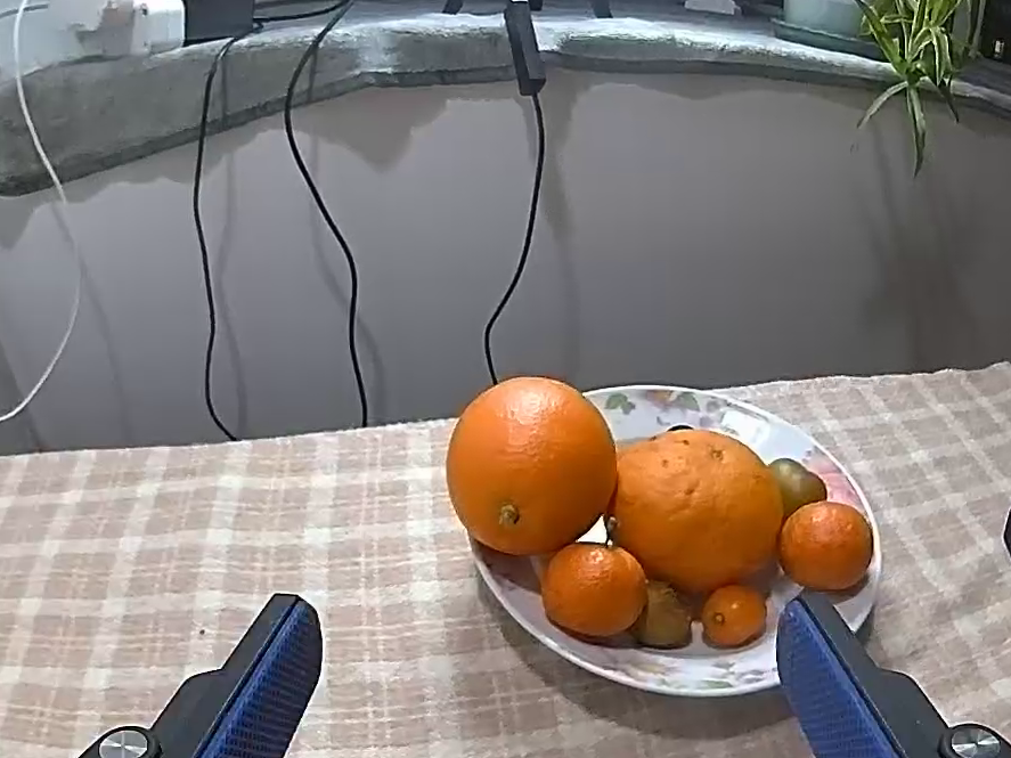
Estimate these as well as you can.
Input: Is the plate at (642, 412) down or up from the smooth orange at (825, 545), going by the image?
Output: up
Input: which way does the smooth orange at (825, 545) need to move to get to the plate at (642, 412)? left or right?
Output: left
Input: Please say whether the larger bumpy orange at (699, 510) is narrow enough for gripper fingers that open to 200 mm. (yes/no)
Output: yes
Input: The spot occupied by the larger bumpy orange at (699, 510) is where the plate at (642, 412) needs to end up; what move in the camera's left/right, up/down and forward/back directions gets it there?
Output: right: 8 mm; down: 37 mm; back: 102 mm
